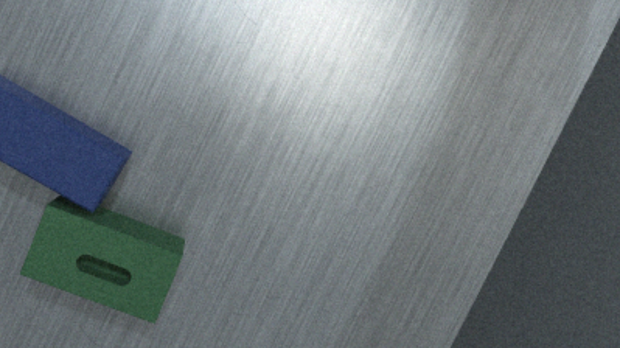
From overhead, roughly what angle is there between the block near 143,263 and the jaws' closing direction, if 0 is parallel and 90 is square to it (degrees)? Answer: 22°.
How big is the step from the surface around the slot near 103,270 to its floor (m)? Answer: 0.014m.
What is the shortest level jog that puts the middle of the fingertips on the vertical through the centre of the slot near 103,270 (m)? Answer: 0.060m.
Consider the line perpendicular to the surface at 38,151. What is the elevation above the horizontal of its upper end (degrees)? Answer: 90°.
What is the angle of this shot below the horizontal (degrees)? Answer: 79°.
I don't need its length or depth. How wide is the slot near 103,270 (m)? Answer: 0.010m.
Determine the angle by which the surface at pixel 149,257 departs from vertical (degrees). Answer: 90°.
